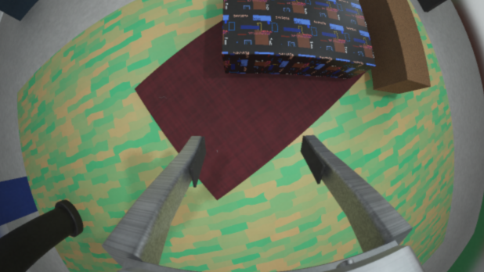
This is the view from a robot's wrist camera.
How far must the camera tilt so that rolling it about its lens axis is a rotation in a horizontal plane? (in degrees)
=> 3
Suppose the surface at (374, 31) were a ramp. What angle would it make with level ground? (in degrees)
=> 90
